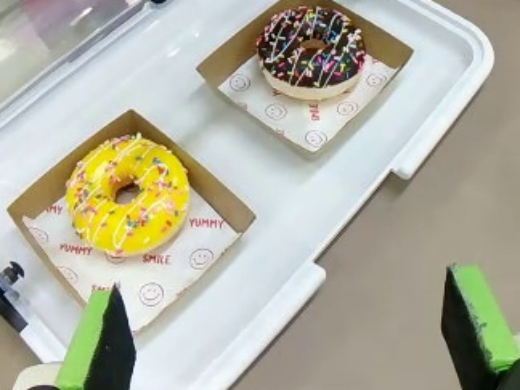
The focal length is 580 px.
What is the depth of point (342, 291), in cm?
40.9
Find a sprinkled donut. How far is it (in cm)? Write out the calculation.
Position in the image: (310, 48)
Opposite edges: (257, 53), (365, 53)
Size in pixels = 365 - 257 = 108 px
Actual size ~ 9.1 cm
Distance = focal length * actual size / size in pixels = 580 * 9.1 / 108 = 48.9 cm
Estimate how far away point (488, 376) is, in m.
0.10
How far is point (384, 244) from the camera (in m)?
0.43
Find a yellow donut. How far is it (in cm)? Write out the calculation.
Position in the image: (138, 225)
Opposite edges: (85, 240), (171, 154)
Size in pixels = sqrt((171 - 85)**2 + (240 - 154)**2) = 122 px
Actual size ~ 9.1 cm
Distance = focal length * actual size / size in pixels = 580 * 9.1 / 122 = 43.3 cm
